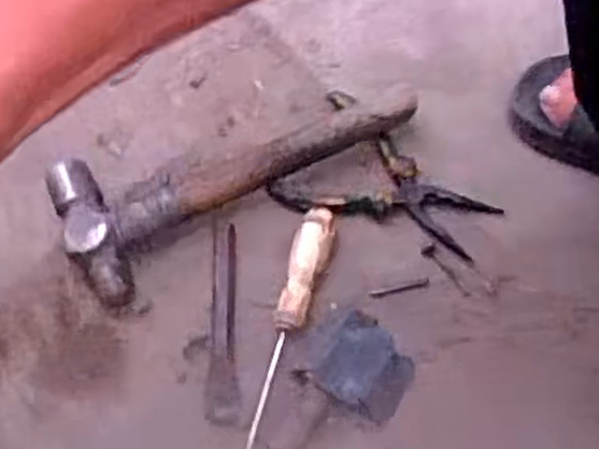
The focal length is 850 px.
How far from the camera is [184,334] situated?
0.67 meters

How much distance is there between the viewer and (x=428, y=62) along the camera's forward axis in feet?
2.57

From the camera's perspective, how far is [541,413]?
24.99 inches

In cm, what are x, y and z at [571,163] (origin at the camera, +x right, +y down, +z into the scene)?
(23.0, -5.1, 71.4)

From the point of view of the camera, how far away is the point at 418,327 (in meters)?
0.67

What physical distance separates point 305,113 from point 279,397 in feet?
0.87

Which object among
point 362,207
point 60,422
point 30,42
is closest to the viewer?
point 30,42

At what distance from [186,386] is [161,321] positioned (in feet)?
0.20

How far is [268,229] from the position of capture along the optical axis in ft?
2.28

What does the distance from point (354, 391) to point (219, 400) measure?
101mm

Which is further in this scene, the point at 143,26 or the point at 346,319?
the point at 346,319

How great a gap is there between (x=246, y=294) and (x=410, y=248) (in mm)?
139

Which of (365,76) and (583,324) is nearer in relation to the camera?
(583,324)

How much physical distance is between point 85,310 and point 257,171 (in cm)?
18.0

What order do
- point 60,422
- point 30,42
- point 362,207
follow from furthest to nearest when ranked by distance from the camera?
1. point 362,207
2. point 60,422
3. point 30,42

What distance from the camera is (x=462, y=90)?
2.490ft

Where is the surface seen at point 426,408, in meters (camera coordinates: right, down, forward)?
(0.096, 0.139, 0.638)

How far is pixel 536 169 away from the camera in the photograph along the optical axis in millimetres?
719

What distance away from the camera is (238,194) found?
693mm

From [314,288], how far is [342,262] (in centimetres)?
3.3

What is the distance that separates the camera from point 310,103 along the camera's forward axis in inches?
30.40

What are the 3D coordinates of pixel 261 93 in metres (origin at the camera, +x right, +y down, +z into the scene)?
(-0.034, -0.118, 0.769)

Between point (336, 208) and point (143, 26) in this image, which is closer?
point (143, 26)
